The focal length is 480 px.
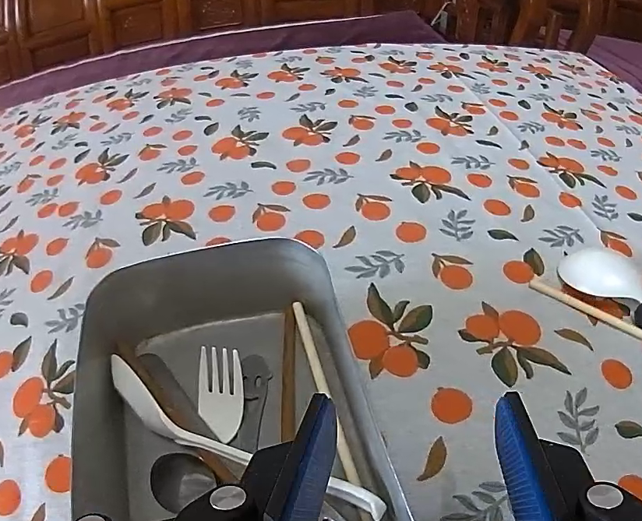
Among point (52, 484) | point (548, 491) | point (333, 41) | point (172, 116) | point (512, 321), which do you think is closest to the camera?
point (548, 491)

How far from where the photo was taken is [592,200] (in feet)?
1.158

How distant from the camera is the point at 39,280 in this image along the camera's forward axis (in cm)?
31.2

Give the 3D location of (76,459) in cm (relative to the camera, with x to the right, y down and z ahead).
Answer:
(-10.0, 7.4, 15.9)

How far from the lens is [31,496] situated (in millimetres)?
195

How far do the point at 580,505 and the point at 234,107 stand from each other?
1.628 ft

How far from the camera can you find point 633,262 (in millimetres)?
295

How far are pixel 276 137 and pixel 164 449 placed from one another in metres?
0.305

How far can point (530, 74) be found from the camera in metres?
0.578

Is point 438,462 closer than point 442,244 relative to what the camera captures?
Yes

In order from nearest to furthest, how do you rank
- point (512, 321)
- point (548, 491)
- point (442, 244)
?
1. point (548, 491)
2. point (512, 321)
3. point (442, 244)

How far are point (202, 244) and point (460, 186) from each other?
0.668 ft

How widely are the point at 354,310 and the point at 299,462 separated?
7.37 inches

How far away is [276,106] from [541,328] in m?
0.359

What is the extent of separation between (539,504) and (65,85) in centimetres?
119.9

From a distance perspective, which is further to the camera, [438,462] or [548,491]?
[438,462]

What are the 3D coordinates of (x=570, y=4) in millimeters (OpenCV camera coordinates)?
(474, -535, 774)

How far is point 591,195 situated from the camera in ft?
1.178

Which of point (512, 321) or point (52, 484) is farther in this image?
point (512, 321)

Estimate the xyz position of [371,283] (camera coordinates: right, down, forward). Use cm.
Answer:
(3.1, 1.4, 29.3)

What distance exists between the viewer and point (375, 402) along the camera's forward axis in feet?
0.760

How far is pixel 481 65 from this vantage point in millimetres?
590

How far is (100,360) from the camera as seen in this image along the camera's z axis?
0.712 feet
